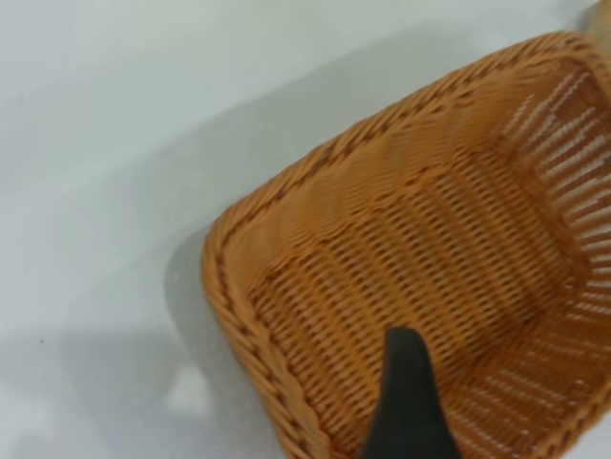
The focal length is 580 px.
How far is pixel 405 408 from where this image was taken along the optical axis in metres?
0.095

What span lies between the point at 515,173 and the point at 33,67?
0.329 metres

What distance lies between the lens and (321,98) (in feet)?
1.351

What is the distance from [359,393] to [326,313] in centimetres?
26.7

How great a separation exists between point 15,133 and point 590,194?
37.0 cm

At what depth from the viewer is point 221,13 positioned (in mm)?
400

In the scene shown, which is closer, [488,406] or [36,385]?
[36,385]

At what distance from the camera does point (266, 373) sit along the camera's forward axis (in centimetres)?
27.1

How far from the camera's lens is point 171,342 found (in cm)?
34.8

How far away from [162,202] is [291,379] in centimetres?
13.4

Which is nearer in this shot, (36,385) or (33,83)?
(36,385)

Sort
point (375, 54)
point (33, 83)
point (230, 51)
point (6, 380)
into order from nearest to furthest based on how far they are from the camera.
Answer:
point (6, 380), point (33, 83), point (230, 51), point (375, 54)

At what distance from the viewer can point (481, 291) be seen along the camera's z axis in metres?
0.403

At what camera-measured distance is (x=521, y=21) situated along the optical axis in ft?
1.582

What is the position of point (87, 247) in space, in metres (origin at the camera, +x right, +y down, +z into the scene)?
(-0.131, 0.006, 0.344)

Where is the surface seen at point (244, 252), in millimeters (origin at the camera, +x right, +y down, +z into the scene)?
(-36, 9, 310)

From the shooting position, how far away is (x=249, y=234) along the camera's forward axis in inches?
11.38

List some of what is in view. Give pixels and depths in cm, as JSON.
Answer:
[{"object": "basket", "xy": [430, 249], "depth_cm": 39.8}]
